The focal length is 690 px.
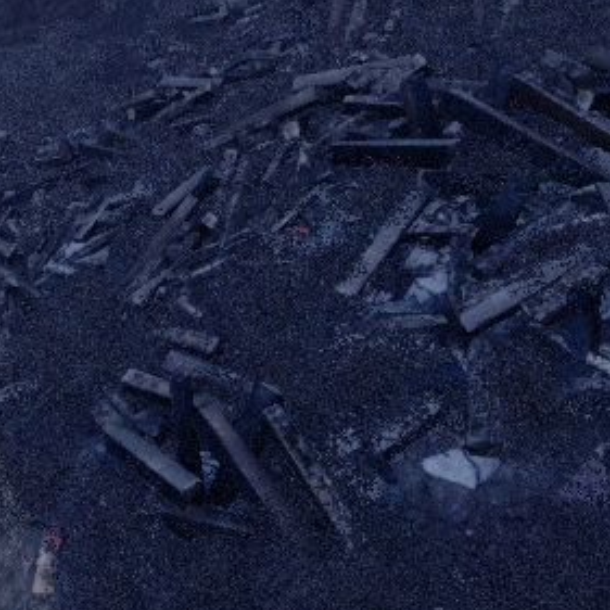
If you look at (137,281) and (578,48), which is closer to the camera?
(137,281)

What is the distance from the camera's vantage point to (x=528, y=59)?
809 cm

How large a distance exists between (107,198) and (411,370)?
536 cm

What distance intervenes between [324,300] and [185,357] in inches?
52.5

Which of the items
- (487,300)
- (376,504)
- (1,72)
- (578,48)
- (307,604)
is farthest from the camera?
(1,72)

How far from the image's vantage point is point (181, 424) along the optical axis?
18.7 feet

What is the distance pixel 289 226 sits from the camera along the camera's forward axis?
7436mm

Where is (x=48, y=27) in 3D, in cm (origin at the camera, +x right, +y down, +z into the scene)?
(-624, -682, 1573)

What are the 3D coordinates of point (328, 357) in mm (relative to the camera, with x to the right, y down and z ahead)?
(147, 412, 5893)

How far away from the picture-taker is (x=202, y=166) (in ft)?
29.0

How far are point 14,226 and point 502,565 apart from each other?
7.40 m

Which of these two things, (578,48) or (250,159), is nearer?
(578,48)

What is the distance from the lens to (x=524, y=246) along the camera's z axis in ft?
20.2

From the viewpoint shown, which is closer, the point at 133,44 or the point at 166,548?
the point at 166,548

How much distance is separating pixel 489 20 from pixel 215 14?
19.4 feet

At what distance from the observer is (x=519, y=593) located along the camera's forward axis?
4.44 meters

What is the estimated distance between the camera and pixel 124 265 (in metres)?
8.20

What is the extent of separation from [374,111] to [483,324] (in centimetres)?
321

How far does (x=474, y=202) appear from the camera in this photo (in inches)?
278

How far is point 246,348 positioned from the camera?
615cm

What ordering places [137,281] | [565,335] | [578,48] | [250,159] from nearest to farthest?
[565,335]
[137,281]
[578,48]
[250,159]

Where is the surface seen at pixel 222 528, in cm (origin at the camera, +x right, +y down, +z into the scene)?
(-64, 164, 522)

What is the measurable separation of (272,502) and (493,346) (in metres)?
2.05
